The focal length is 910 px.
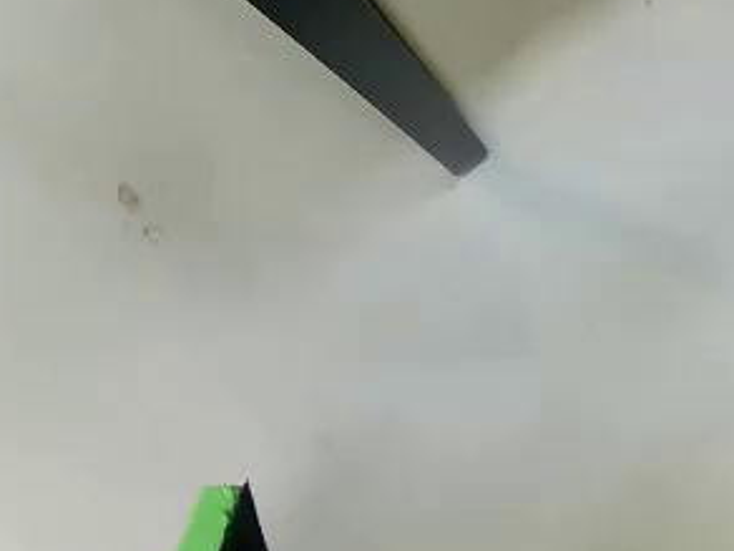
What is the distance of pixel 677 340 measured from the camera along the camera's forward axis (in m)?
0.217

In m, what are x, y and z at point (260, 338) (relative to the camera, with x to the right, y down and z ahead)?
(-0.029, 0.017, 0.240)

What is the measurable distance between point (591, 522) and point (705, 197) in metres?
0.087

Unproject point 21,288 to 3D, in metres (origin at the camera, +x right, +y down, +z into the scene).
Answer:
(-0.103, 0.004, 0.257)

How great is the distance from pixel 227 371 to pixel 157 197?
0.171ft

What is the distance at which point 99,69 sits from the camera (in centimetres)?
25.3

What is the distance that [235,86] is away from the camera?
0.244 m

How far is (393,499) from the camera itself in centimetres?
23.1

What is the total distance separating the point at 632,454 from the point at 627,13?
113 mm

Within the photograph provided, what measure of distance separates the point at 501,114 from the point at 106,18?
119 millimetres

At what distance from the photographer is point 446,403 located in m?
0.229

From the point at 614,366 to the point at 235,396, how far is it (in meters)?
0.100

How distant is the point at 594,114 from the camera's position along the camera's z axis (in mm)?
223

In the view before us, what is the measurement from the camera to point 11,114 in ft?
0.852

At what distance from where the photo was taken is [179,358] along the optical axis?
245 mm

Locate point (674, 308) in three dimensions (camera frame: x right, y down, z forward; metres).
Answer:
(0.077, 0.008, 0.217)

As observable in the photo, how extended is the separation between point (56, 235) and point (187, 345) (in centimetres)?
5.3

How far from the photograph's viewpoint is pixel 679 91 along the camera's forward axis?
218mm
